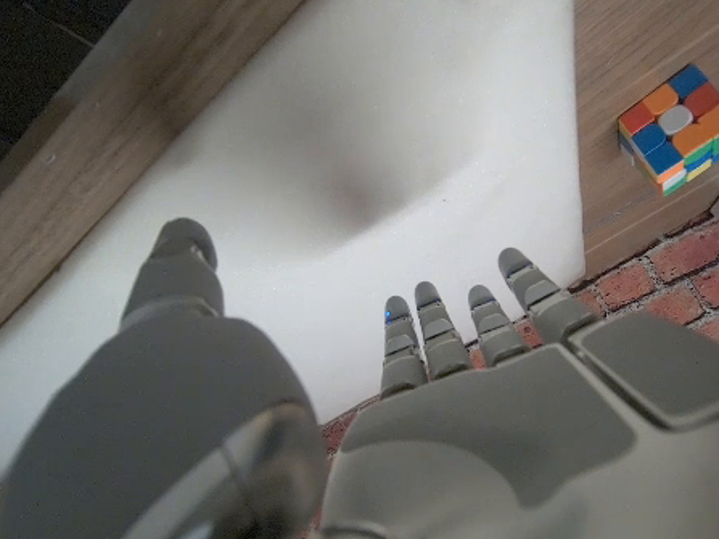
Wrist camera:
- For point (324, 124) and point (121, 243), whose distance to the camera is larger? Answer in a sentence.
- Point (121, 243) is further.
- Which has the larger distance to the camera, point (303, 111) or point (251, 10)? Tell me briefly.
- Point (303, 111).
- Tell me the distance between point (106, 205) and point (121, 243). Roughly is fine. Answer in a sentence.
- They're about 28 millimeters apart.
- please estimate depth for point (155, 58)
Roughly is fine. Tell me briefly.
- Depth: 145 millimeters.
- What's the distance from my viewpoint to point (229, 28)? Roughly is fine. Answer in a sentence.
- It's roughly 143 millimeters from the lens.
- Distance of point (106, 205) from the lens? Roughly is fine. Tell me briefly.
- Somewhere near 189 millimeters.
